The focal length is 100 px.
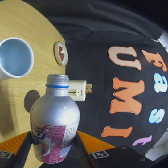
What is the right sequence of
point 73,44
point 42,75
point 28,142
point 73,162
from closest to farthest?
point 28,142 → point 42,75 → point 73,162 → point 73,44

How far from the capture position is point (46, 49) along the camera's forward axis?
460mm

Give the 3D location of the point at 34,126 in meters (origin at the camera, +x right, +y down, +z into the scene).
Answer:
(-0.055, 0.059, 0.097)

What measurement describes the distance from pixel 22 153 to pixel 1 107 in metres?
0.149

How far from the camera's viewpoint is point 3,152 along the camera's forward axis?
45 mm

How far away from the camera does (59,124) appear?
97 mm

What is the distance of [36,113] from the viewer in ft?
0.323

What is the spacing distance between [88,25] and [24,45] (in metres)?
0.945

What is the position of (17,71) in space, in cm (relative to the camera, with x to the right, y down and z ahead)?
(-11.5, -2.8, 14.7)

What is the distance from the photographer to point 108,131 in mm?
724

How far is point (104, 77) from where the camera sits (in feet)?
2.764

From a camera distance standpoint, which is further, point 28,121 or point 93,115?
point 93,115

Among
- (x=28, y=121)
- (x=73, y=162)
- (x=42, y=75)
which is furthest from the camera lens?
(x=73, y=162)

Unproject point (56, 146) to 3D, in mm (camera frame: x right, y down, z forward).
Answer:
(-29, 90, 99)

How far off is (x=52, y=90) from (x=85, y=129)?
76.8cm

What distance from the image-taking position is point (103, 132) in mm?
728

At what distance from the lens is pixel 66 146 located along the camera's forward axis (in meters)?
0.111

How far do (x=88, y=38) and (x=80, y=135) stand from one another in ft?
3.363

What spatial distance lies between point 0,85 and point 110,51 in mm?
904

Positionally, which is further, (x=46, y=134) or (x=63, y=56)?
(x=63, y=56)

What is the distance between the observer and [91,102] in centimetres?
80.6

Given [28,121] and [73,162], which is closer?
[28,121]

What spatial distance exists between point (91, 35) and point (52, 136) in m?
1.071
